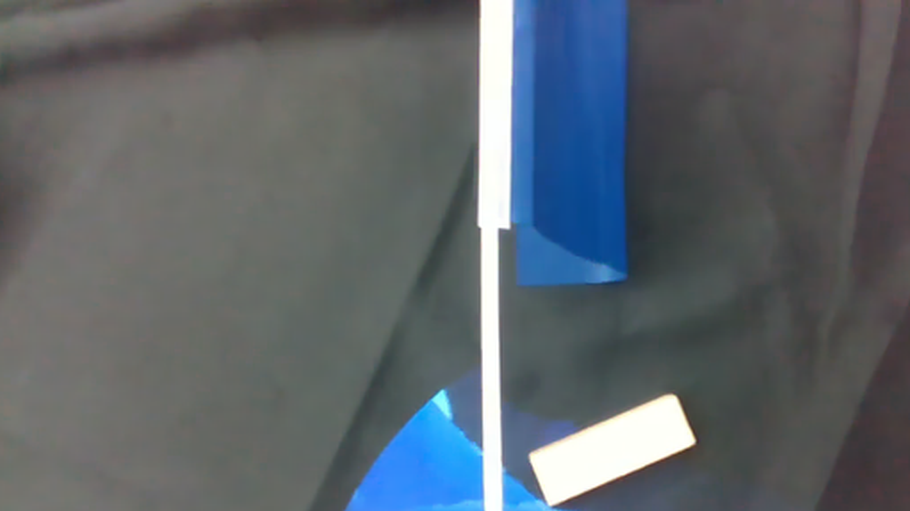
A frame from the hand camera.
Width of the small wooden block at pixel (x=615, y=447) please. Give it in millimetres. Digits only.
27
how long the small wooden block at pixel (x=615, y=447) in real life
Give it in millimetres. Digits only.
75
